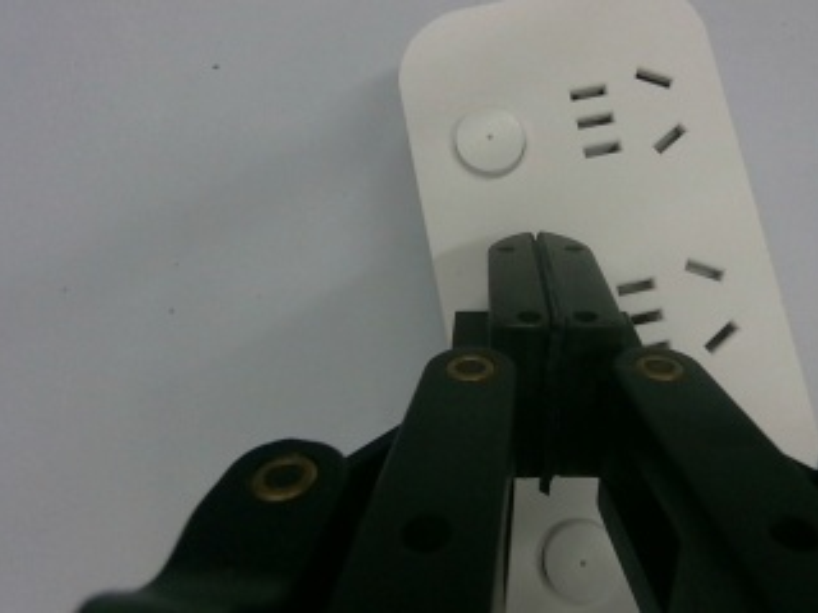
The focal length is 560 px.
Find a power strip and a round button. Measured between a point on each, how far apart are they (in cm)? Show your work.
Power strip: at (706, 203), depth ~ 11.4 cm
Round button: at (489, 139), depth ~ 11.5 cm
Gap across the image ~ 4.7 cm
Depth gap = 11.5 - 11.4 = 0.1 cm
Straight-line distance = sqrt(gap across the image**2 + depth gap**2) = sqrt(4.7**2 + 0.1**2) = 4.7 cm
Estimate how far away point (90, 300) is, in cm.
13.9
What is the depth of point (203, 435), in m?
0.13
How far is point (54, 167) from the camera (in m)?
0.14
